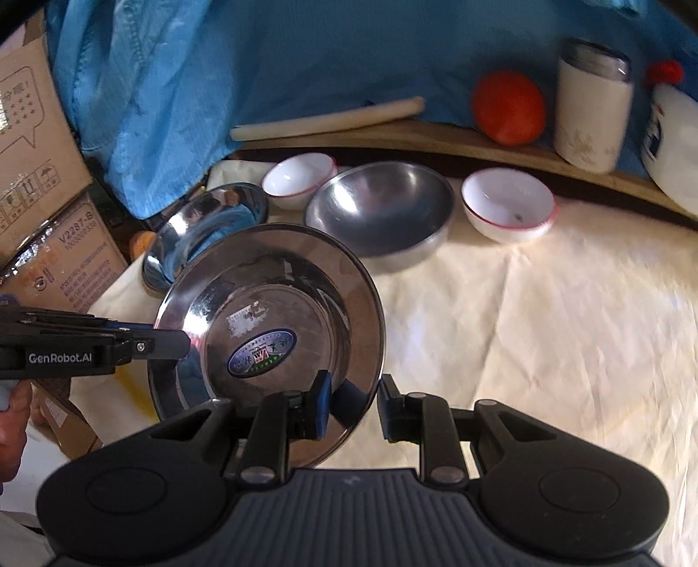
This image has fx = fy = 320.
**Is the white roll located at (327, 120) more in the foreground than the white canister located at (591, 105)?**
Nope.

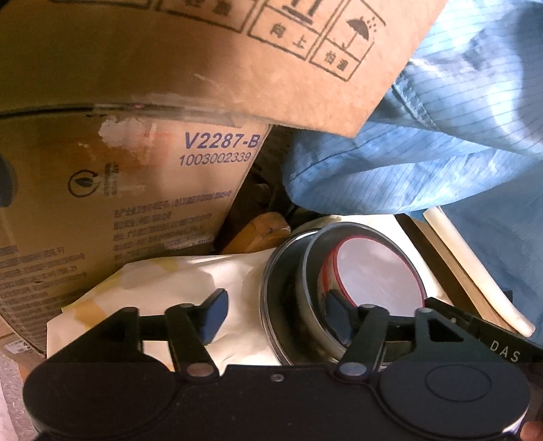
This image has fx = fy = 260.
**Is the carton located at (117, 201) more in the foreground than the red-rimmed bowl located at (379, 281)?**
Yep.

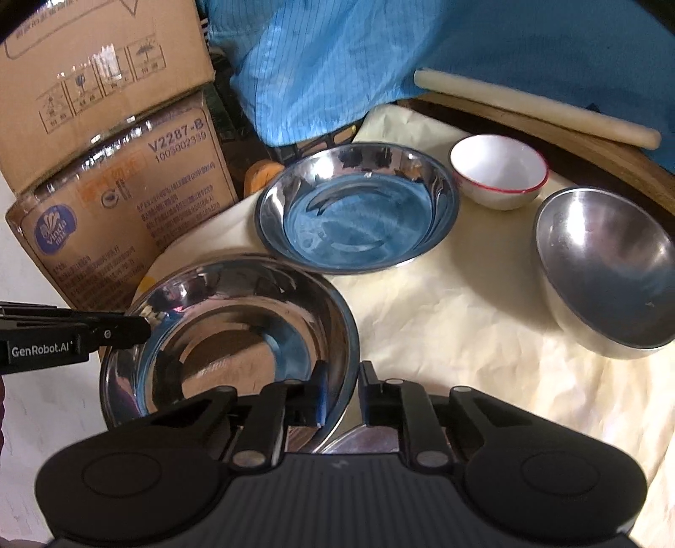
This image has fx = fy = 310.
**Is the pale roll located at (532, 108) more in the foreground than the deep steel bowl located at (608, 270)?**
Nope.

